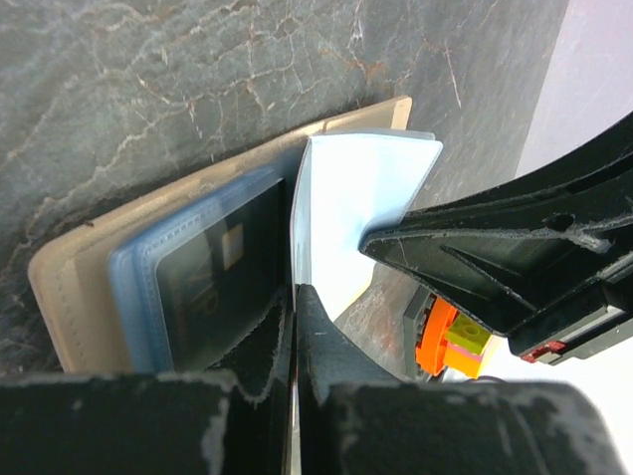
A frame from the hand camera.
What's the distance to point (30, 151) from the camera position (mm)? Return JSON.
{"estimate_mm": 75}

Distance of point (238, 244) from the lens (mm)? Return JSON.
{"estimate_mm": 125}

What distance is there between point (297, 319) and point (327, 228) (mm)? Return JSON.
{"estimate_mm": 74}

